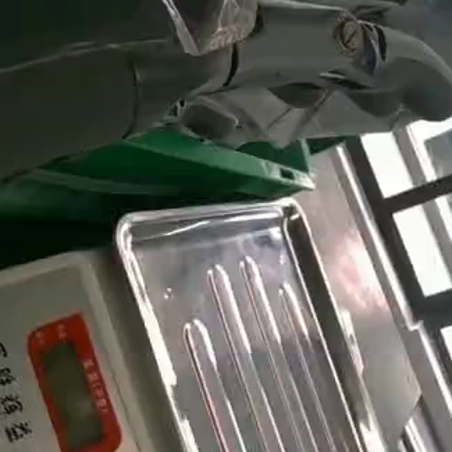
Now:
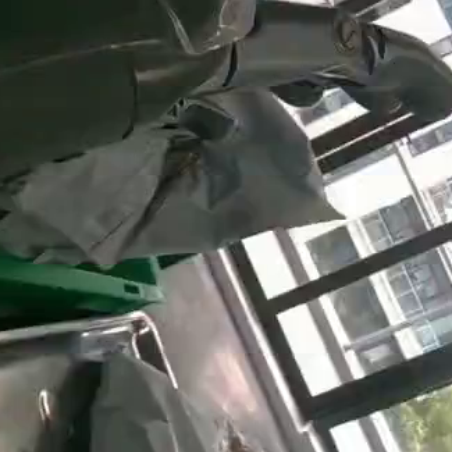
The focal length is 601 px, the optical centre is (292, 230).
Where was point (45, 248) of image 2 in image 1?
[215, 126]
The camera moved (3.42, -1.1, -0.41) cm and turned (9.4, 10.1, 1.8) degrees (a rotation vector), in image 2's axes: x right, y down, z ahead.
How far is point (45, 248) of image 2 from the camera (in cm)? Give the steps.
Match in image 1: (215, 126)
Lens distortion: small
Corrected for the turn = (215, 126) rotated by (-9.4, -10.1, -1.8) degrees = (104, 228)
Disparity in x = 104 - 45 = 59 px
Pixels from centre = 104 - 292 = -188 px
Depth = (focal length × move right - pixels from centre × move ahead) / disparity = (601 × 3.42 - (-188) × (-0.41)) / 59 = (2055.42 - 77.08) / 59 = 1978.34 / 59 = 33.5 cm
